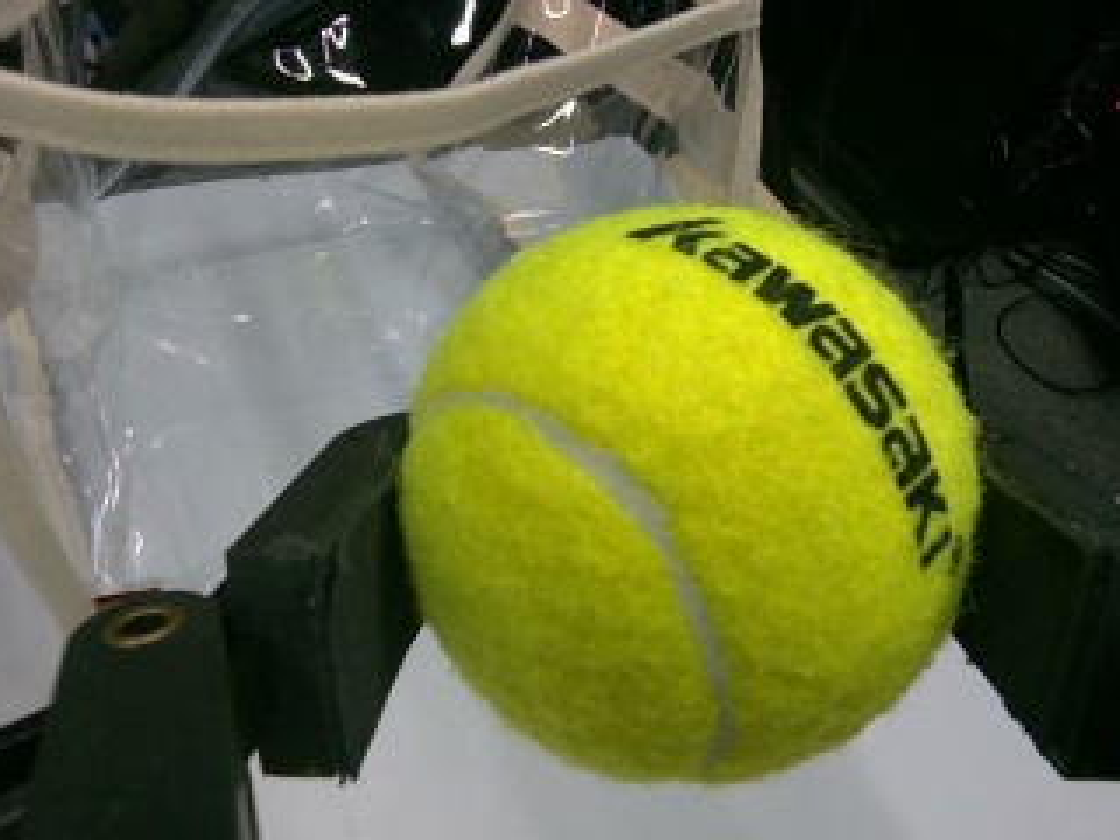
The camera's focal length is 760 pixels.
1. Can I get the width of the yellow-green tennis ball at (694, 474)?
Probably around 59 mm.
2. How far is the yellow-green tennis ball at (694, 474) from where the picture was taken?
Depth: 66 mm.
